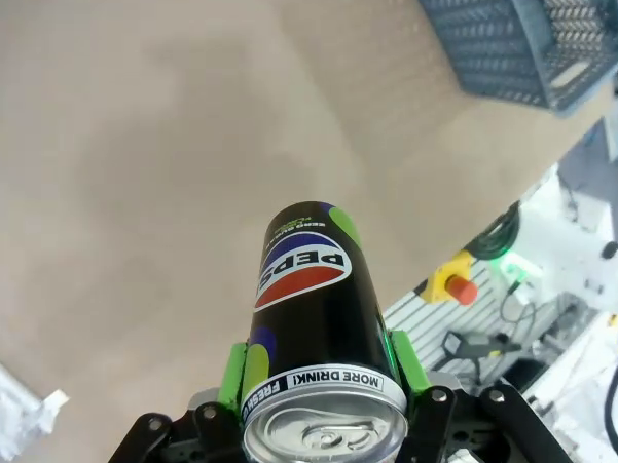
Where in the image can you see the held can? (320, 326)
